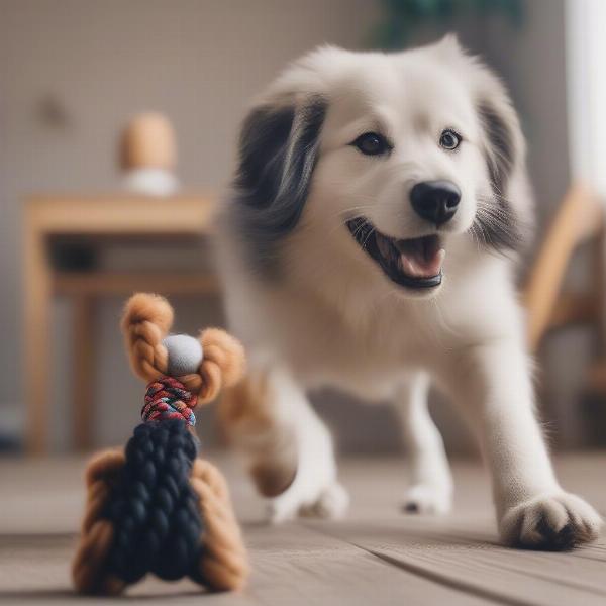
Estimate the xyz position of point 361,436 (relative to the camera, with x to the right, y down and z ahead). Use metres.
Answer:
(0.23, 0.52, 3.59)

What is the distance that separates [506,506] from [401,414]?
727mm

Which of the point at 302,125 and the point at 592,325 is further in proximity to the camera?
the point at 592,325

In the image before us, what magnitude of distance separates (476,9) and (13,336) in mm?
2156

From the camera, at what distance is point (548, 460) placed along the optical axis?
100 centimetres

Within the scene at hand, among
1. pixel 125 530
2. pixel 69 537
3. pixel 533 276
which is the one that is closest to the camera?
pixel 125 530

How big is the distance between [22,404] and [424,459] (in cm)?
245

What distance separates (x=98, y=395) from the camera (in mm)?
3635

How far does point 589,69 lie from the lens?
122 inches

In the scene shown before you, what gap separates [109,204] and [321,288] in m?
1.71

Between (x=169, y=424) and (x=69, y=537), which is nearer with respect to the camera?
(x=169, y=424)

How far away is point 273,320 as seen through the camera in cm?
122

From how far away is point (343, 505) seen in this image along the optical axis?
4.36 feet

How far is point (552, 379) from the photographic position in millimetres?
3166

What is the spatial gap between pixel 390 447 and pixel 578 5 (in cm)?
166

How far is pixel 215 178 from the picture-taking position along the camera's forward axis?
376 centimetres

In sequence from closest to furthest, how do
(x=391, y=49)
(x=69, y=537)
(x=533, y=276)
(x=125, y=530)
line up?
1. (x=125, y=530)
2. (x=69, y=537)
3. (x=533, y=276)
4. (x=391, y=49)

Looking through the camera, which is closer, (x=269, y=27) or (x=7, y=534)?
(x=7, y=534)

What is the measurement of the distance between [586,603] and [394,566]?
0.21m

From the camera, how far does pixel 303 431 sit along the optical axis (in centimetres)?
119

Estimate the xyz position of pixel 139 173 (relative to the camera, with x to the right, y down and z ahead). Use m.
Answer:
(-0.55, -0.44, 3.12)

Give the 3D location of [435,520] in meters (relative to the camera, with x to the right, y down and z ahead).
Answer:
(0.18, 0.29, 1.24)

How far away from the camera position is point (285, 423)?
115 cm
